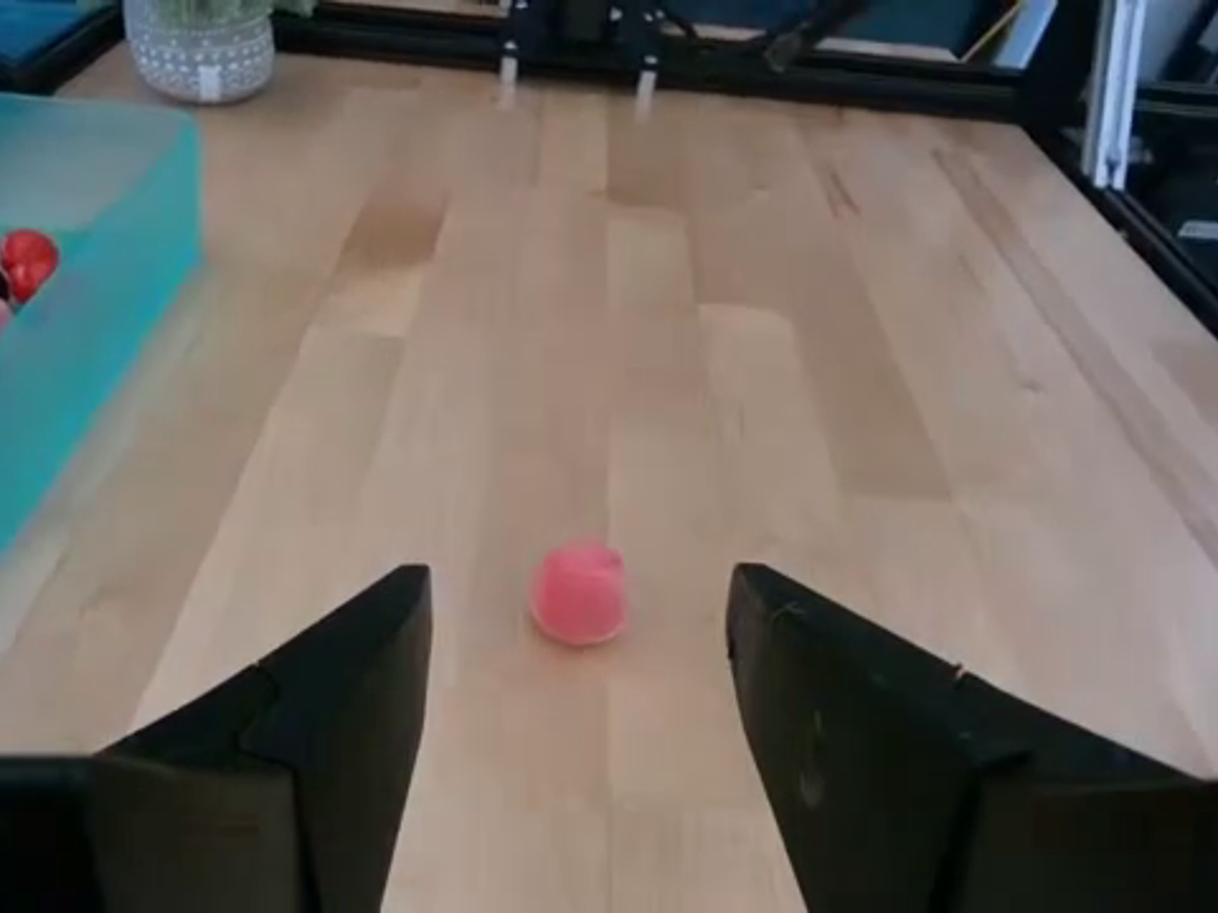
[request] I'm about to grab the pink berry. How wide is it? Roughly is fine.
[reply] 3 cm
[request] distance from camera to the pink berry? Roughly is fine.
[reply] 26 cm
